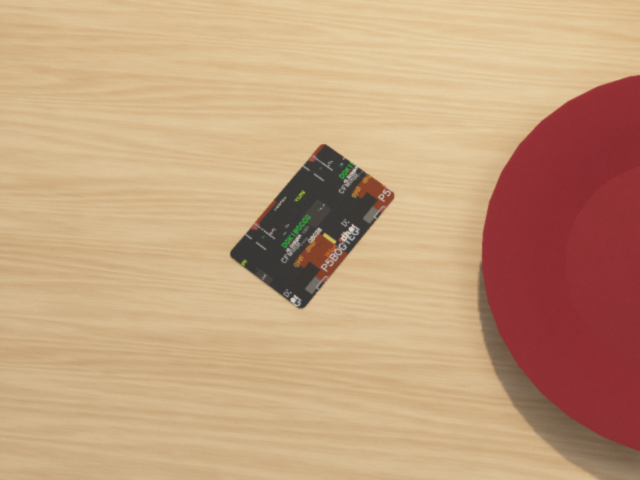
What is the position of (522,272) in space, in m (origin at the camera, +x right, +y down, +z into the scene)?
(0.109, 0.018, 0.725)

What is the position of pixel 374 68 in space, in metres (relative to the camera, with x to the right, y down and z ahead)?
(0.032, -0.101, 0.786)

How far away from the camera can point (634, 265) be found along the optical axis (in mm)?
731

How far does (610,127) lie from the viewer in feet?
2.46

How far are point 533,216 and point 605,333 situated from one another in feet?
0.24

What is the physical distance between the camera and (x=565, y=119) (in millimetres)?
745

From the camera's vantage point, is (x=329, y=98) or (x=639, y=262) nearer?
(x=639, y=262)

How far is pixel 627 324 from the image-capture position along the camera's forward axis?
0.72 m

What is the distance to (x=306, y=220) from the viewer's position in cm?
75.8

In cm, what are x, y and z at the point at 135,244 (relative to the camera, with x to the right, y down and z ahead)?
(-10.5, 0.3, 76.2)

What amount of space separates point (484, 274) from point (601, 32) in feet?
0.56

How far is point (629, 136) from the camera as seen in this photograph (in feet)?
2.46

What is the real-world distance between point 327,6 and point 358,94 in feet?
0.20

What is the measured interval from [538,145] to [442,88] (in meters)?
0.07

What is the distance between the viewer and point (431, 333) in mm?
732

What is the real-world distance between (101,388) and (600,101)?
1.046 feet

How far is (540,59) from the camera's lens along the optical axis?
2.560ft

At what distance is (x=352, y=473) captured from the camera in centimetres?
71.0

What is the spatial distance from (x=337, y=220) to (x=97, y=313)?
144 mm
